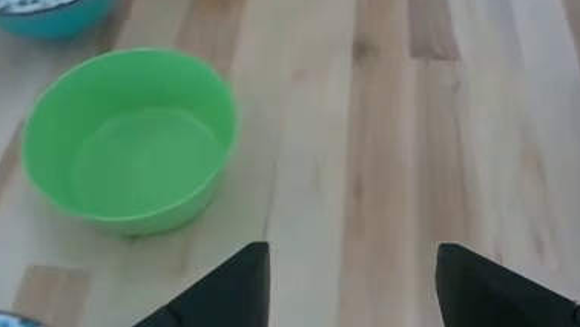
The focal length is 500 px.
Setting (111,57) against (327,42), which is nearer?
(111,57)

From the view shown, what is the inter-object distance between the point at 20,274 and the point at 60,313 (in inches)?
1.41

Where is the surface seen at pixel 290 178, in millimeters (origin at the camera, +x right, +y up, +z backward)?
(1, -10, -317)

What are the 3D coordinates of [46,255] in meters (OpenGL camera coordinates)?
(-0.140, -0.053, -0.288)

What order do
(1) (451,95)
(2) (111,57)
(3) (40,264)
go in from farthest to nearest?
(1) (451,95) > (2) (111,57) > (3) (40,264)

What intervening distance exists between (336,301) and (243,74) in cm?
17.9

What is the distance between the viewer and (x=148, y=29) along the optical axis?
389 millimetres

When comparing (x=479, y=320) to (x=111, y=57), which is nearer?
(x=479, y=320)

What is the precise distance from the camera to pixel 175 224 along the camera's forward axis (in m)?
0.284

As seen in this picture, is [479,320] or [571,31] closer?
[479,320]

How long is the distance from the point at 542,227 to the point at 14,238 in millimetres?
317

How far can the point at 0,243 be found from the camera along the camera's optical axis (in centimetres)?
29.2

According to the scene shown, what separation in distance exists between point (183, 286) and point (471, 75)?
0.252 meters

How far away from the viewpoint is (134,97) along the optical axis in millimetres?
331

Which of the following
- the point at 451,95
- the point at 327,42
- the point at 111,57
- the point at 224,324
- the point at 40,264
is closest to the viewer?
the point at 224,324

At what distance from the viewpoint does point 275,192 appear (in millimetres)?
312

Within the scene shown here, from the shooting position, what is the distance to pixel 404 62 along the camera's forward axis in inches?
14.69

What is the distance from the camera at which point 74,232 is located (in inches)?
11.65

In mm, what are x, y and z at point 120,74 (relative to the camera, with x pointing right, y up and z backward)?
(-107, 56, -318)

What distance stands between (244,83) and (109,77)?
91 mm

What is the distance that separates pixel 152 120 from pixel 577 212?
28.1cm

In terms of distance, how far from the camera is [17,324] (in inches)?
8.38

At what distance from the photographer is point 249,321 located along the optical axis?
8.4 cm
